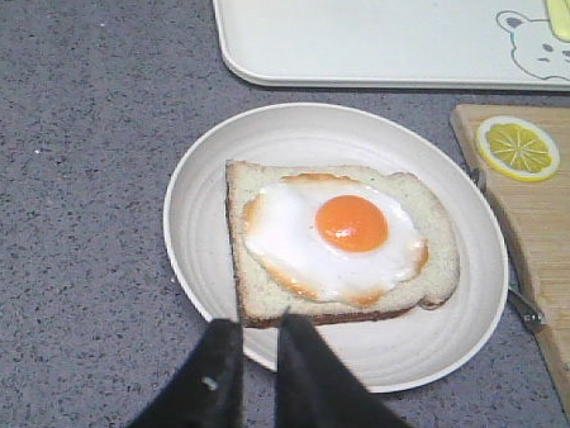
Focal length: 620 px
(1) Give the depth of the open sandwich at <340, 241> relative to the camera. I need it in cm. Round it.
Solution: Close to 35 cm.
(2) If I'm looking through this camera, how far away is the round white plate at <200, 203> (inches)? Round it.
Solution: About 14 in from the camera.
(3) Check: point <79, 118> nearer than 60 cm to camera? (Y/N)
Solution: Y
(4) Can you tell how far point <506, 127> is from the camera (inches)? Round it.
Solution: 18 in.
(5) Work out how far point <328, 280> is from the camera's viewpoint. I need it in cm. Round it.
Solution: About 33 cm.
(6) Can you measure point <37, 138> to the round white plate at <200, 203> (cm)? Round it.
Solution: 11 cm or so.
